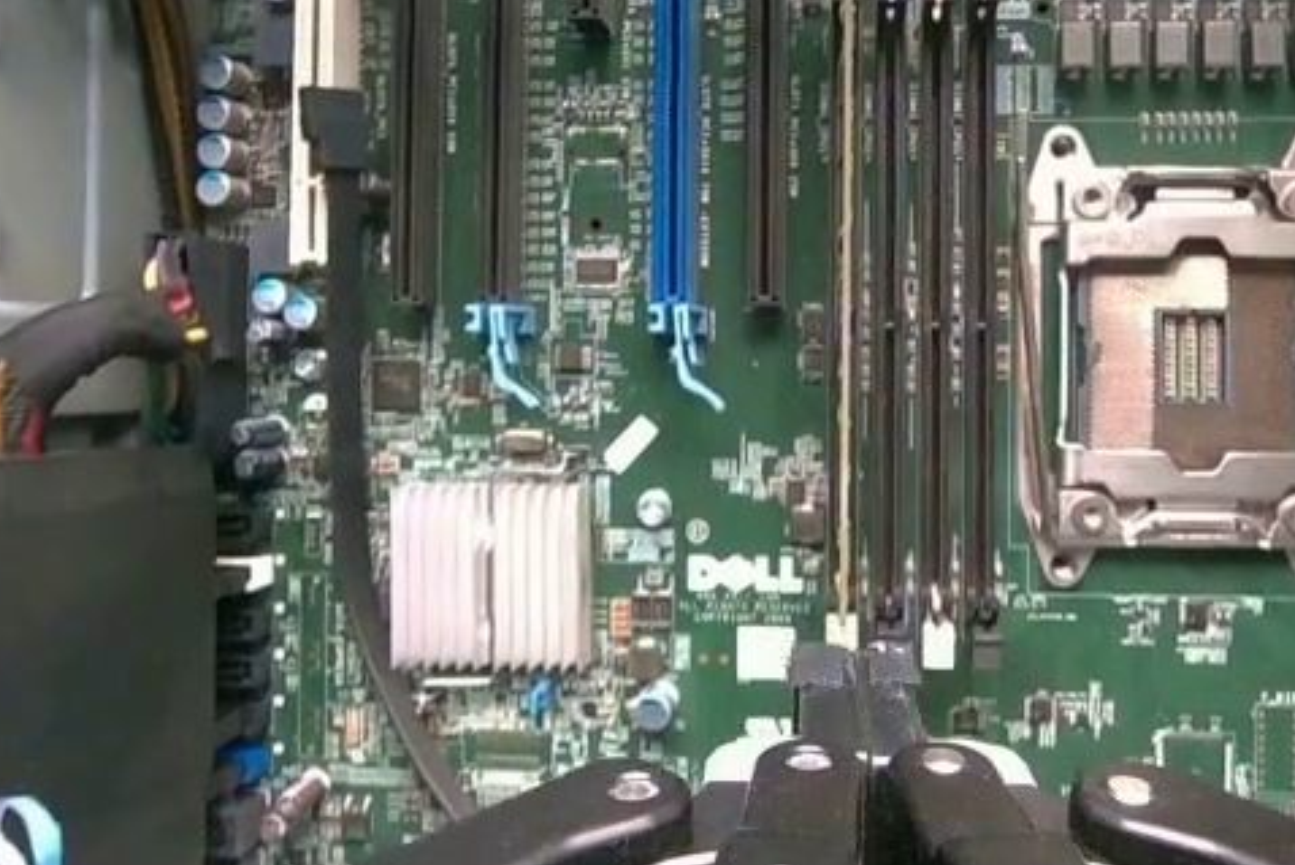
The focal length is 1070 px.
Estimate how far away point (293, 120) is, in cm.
23.8
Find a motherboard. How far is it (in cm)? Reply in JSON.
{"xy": [903, 248], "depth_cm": 24.5}
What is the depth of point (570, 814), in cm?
9.5
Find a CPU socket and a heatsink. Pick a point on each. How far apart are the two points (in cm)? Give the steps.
CPU socket: at (1193, 296), depth ≈ 24.0 cm
Heatsink: at (489, 554), depth ≈ 24.4 cm
Gap in the image plane ≈ 17.0 cm
Depth gap = 24.4 - 24.0 = 0.4 cm
Distance = √(gap in the image plane² + depth gap²) = √(17.0² + 0.4²) = 17.0 cm
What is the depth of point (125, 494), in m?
0.203
